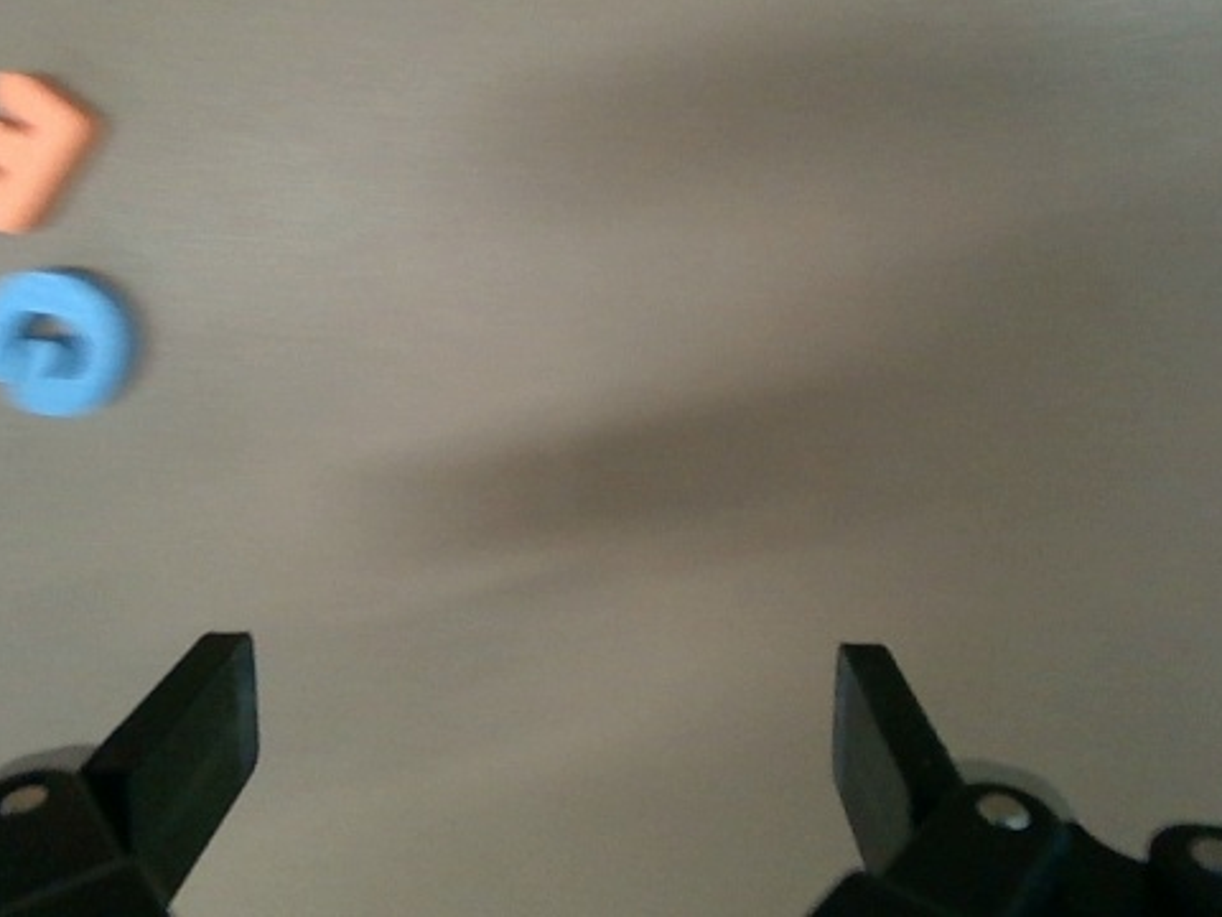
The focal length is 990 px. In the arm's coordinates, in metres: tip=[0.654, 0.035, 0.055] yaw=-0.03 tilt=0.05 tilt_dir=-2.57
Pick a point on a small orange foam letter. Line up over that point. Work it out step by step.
Small orange foam letter: at (19, 151)
Going straight down, the gripper lands at: (574, 562)
Offset right in the image ≈ -0.115 m
Offset up in the image ≈ 0.095 m
Image right, in the arm's axes = (cos(yaw), sin(yaw)) = (cos(-0.03), sin(-0.03)) = (1.000, -0.030)
Image up, in the arm's axes = (-sin(yaw), cos(yaw)) = (0.030, 1.000)
Move = offset right * image right + offset up * image up = -0.115 * (1.000, -0.030) + 0.095 * (0.030, 1.000) = (-0.112, 0.098) m
Goal = tip + move = (0.654, 0.035) + (-0.112, 0.098) = (0.542, 0.133) m
Length of the move = sqrt((-0.112)^2 + 0.098^2) = 0.149 m
Lined up already (within 0.02 m)? 0.149 >= 0.02, so no
